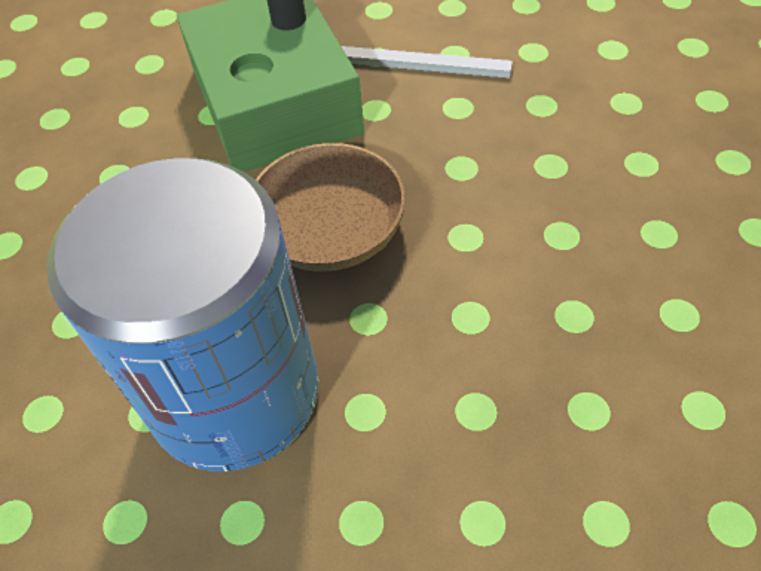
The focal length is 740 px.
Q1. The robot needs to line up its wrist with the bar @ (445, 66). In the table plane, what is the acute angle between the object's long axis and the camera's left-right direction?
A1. 12°.

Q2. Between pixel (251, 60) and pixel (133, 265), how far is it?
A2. 21 centimeters.

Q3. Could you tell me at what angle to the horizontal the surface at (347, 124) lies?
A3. 90°.

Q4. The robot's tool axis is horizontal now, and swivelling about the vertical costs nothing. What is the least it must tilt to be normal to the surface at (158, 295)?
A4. 90°.

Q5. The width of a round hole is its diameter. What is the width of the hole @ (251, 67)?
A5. 2 centimeters.

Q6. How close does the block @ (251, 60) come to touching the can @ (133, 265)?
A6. 9 centimeters.

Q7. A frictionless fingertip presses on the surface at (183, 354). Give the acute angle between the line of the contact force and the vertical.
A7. 90°.

